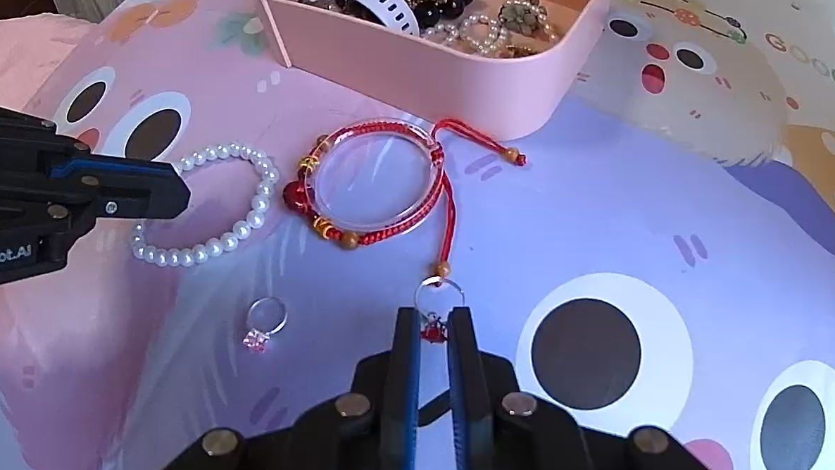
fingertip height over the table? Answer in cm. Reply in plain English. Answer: The drop is 1.7 cm.
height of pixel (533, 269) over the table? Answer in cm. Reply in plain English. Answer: Its height is 0.0 cm.
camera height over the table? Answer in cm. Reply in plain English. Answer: The camera is at 14.6 cm.
